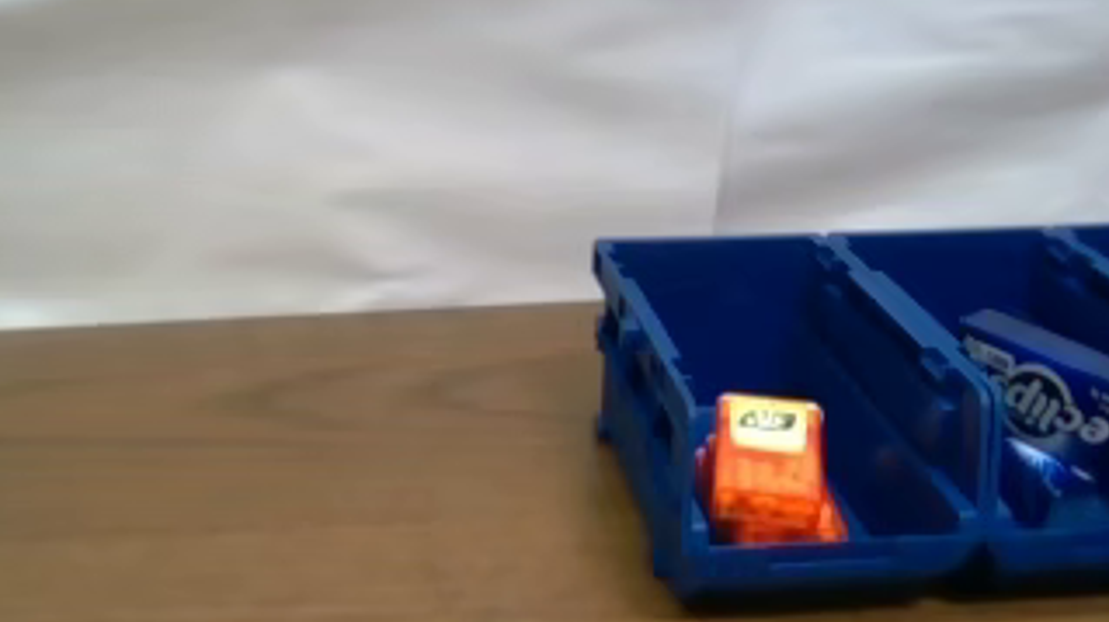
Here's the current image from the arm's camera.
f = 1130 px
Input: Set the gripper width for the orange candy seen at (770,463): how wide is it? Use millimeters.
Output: Roughly 42 mm
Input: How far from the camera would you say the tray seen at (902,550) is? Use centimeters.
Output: Roughly 36.7 cm
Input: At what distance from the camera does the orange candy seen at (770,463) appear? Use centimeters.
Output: Roughly 38.8 cm
